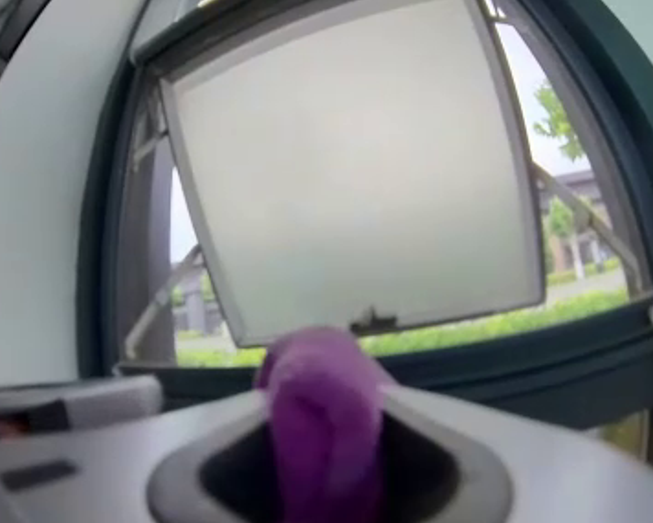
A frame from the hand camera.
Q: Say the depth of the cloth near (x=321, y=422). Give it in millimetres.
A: Estimated at 74 mm.
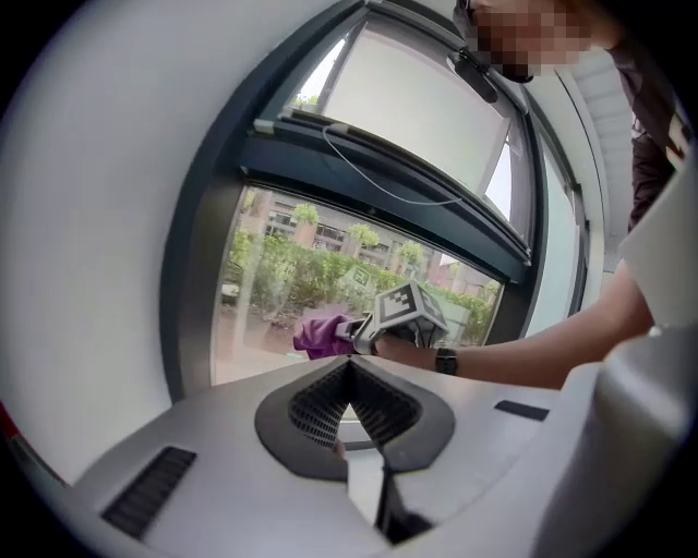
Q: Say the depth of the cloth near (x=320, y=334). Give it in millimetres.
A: Estimated at 316 mm.
